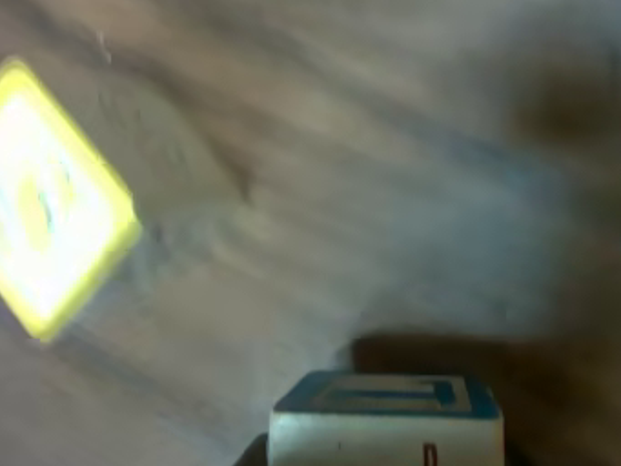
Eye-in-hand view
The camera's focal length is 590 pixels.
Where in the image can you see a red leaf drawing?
Not found.
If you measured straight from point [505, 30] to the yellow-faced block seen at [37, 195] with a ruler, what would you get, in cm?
About 7 centimetres.
